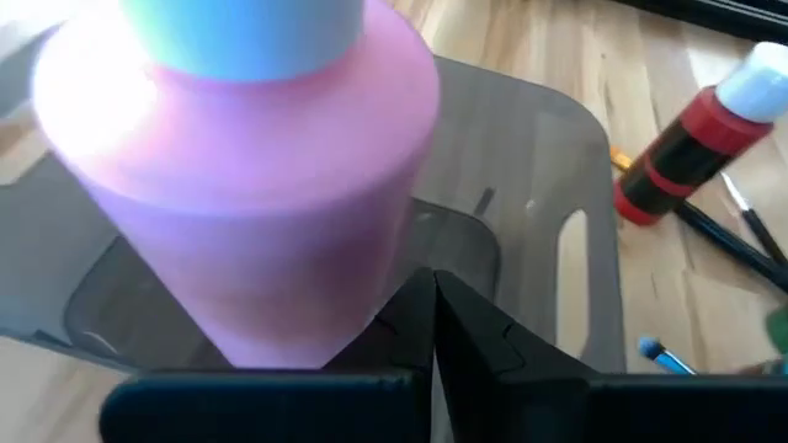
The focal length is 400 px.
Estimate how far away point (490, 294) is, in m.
0.20
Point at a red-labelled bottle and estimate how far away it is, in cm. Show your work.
Pixel: (729, 116)
Opposite edges: (685, 108), (729, 160)
Size in pixels = √((729 - 685)² + (160 - 108)²) = 68 px
Physical size ≈ 3.2 cm
Distance = focal length × physical size / size in pixels = 400 × 3.2 / 68 = 18.8 cm
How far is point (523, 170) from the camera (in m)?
0.18
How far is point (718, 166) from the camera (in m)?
0.19
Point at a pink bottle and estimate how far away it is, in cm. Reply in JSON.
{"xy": [239, 111], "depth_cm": 5.9}
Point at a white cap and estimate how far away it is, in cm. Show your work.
Pixel: (751, 92)
Opposite edges: (751, 51), (751, 121)
Size in pixels = 121 - 51 = 70 px
Physical size ≈ 2.9 cm
Distance = focal length × physical size / size in pixels = 400 × 2.9 / 70 = 16.6 cm
